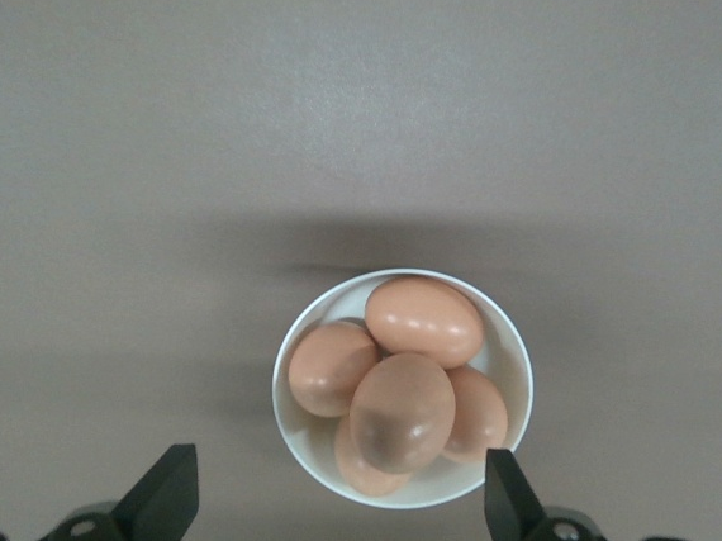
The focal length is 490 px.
1. how far the spot at pixel <668, 295> from the spot at pixel <93, 82>
(Unit: cm)
~31.2 cm.
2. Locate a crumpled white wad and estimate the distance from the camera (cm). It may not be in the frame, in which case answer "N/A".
N/A
3. Find a bowl and give the pixel. It may not be in the frame, in which case answer "N/A".
<507, 355>
